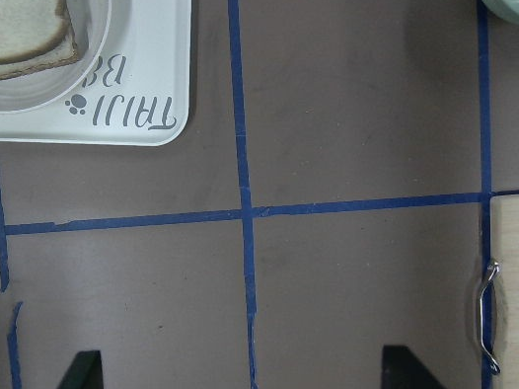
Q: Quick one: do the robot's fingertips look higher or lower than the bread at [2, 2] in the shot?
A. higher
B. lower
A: B
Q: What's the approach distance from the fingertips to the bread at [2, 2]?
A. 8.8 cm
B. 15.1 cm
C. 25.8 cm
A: C
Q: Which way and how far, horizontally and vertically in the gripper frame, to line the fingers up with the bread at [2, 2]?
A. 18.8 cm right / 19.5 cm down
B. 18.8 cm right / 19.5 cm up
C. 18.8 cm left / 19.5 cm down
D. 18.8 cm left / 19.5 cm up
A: D
